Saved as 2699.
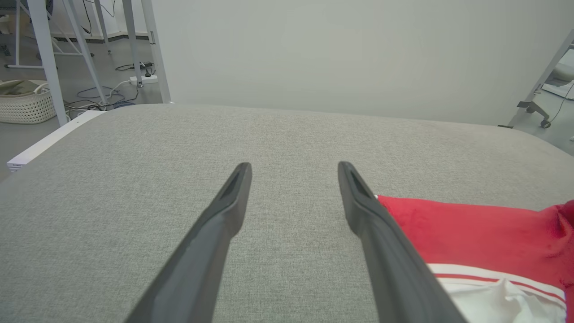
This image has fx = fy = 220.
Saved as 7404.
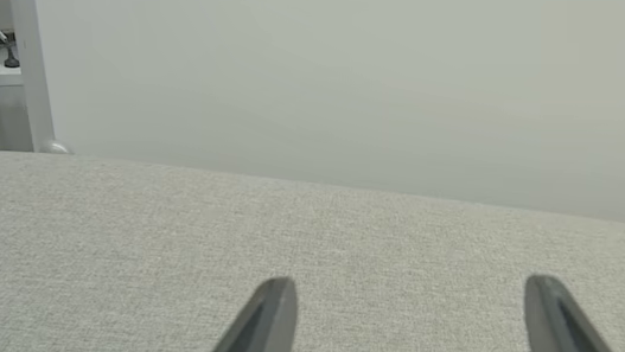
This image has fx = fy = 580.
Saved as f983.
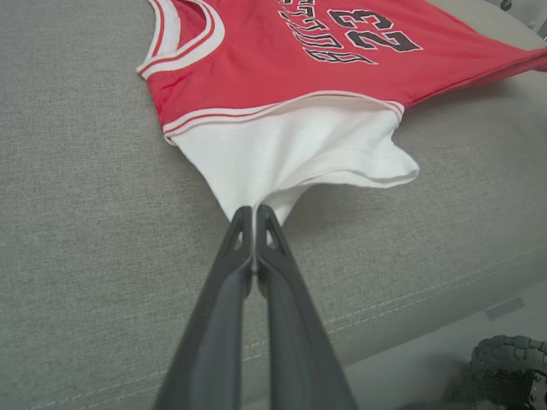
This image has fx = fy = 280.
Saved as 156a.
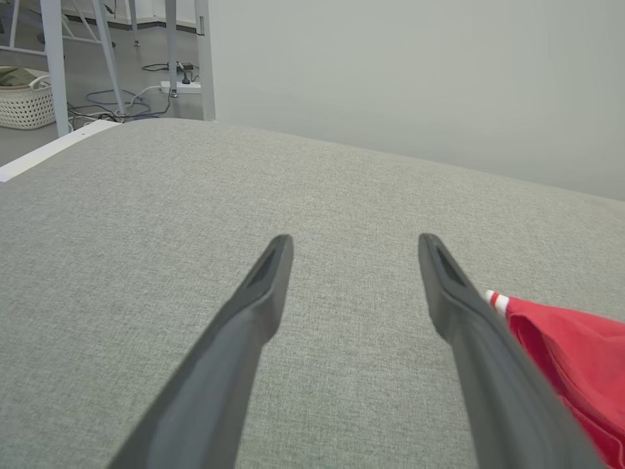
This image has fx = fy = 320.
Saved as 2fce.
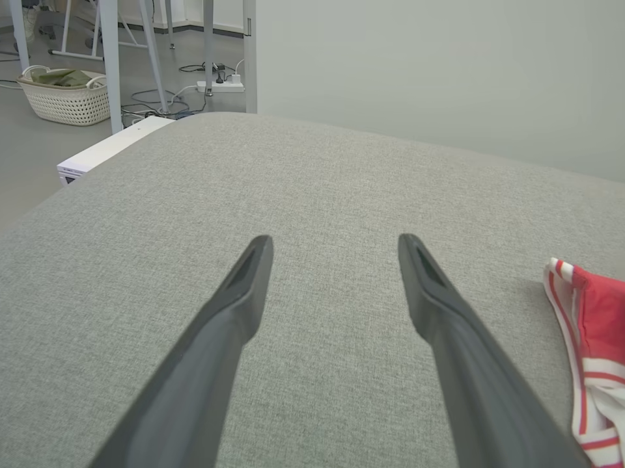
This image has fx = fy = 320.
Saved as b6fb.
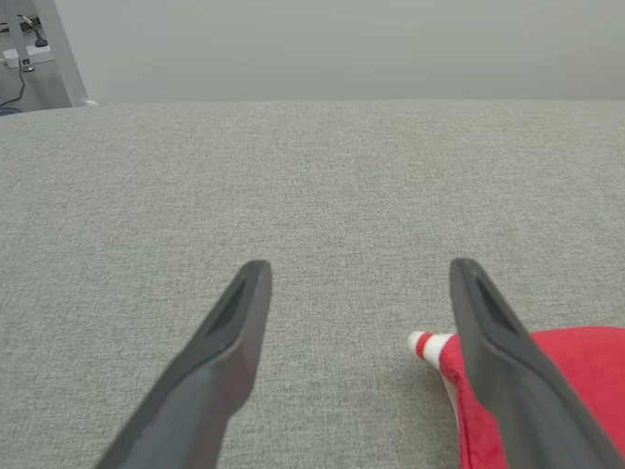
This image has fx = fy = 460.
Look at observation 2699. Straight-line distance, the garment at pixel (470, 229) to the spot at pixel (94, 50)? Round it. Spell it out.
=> three hundred fourteen centimetres
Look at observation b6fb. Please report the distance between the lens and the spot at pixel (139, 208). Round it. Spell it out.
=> twenty-nine centimetres
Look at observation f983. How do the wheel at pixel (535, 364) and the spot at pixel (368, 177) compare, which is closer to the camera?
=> the spot at pixel (368, 177)
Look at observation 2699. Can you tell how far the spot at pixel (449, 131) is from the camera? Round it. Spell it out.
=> forty-six centimetres
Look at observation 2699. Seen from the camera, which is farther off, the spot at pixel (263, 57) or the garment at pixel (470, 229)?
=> the spot at pixel (263, 57)
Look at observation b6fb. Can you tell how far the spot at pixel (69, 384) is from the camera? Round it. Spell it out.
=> twenty centimetres
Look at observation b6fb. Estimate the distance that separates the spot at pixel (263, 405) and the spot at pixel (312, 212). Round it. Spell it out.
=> twelve centimetres
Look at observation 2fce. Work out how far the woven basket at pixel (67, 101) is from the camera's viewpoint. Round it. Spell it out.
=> one hundred thirteen centimetres
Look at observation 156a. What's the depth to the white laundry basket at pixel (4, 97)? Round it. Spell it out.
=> one hundred five centimetres
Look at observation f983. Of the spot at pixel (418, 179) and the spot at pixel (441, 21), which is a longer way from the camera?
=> the spot at pixel (441, 21)
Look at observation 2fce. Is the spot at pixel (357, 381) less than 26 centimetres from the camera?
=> yes
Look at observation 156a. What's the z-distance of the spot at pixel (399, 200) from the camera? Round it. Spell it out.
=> thirty-four centimetres
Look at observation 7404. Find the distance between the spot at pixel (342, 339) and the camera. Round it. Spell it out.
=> twenty-nine centimetres
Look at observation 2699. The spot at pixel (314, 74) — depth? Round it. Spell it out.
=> sixty-seven centimetres
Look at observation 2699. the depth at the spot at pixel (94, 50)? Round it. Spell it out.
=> two hundred seventeen centimetres
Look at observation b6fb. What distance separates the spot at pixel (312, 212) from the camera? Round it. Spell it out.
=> twenty-eight centimetres
